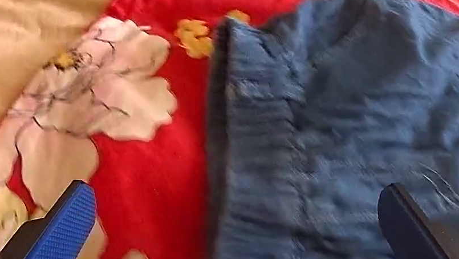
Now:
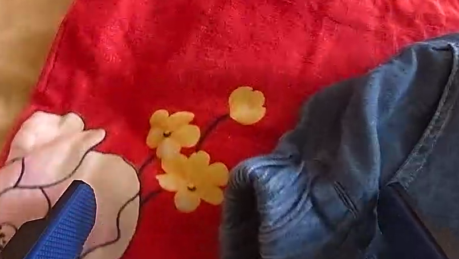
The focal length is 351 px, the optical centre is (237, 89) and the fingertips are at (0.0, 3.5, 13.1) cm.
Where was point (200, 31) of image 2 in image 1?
out of view
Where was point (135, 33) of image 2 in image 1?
out of view
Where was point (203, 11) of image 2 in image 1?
out of view
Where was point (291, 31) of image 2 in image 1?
out of view
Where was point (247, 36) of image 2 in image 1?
out of view
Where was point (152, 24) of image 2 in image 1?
out of view
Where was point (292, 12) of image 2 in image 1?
out of view
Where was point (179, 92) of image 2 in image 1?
[197, 11]
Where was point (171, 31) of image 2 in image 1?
out of view
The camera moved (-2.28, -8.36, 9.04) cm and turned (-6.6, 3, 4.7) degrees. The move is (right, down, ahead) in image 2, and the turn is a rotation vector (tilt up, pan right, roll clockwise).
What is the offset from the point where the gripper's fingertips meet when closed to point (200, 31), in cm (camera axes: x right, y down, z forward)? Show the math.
Match in image 1: out of view, so can't triangulate
Depth by eye ≈ 16.0 cm
Right of the camera = (x − centre x) × depth ÷ focal length = (200 − 237) × 16.0 ÷ 351 = -1.7 cm
Down from the camera = (y − centre y) × depth ÷ focal length = (31 − 89) × 16.0 ÷ 351 = -2.6 cm
Offset = (right, down, depth) − fingertips = (-1.7, -2.6, 16.0) − (0.0, 3.5, 13.1) = (-1.7, -6.1, 2.9) cm
Between the fingers? no
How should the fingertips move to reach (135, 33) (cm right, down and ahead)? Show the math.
Match in image 1: out of view, so can't triangulate
Depth by eye ≈ 15.7 cm
Right of the camera ≈ -4.8 cm
Down from the camera ≈ -2.6 cm
Offset = (right, down, depth) − fingertips = (-4.8, -2.6, 15.7) − (0.0, 3.5, 13.1) = (-4.8, -6.1, 2.6) cm
Between the fingers? no
